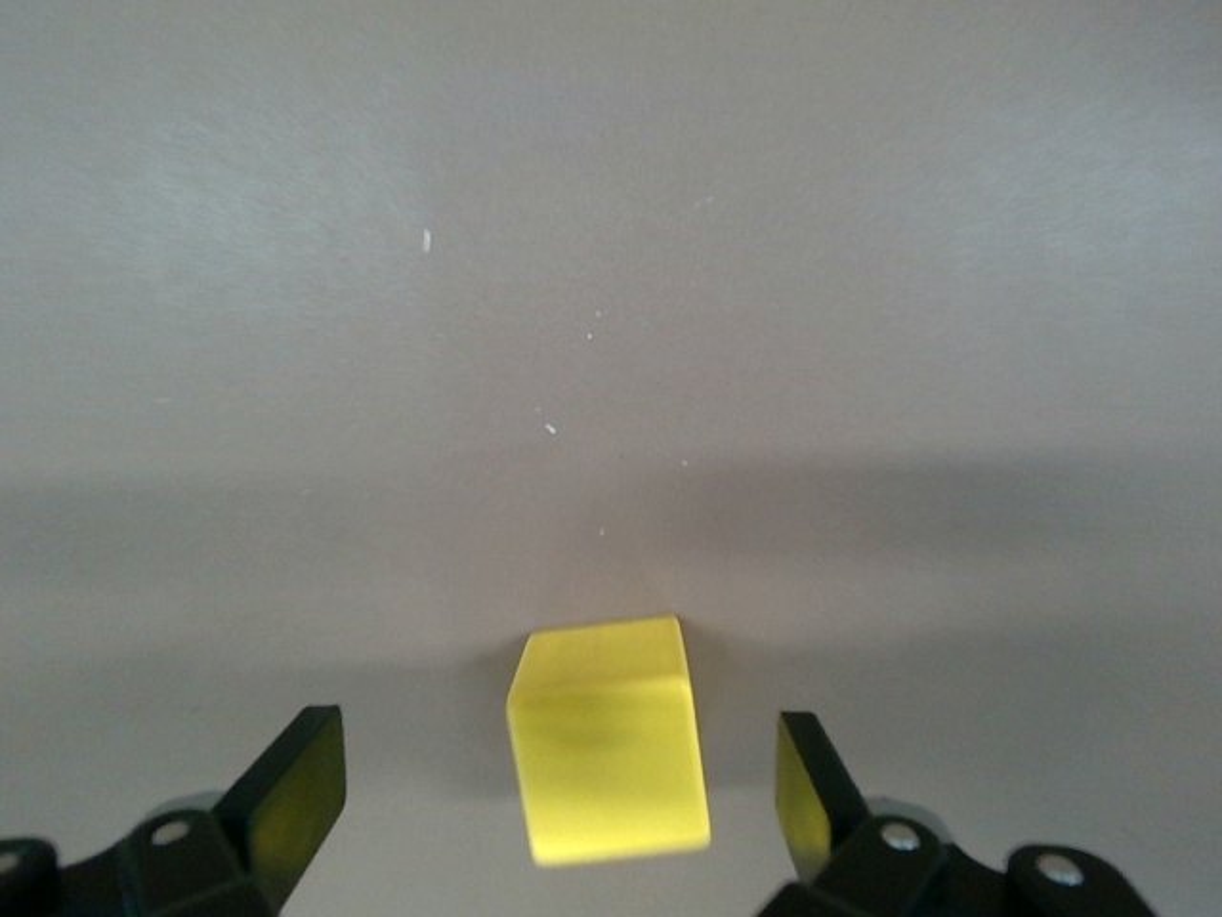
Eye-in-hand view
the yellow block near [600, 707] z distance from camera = 189 millimetres
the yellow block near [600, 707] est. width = 47 millimetres
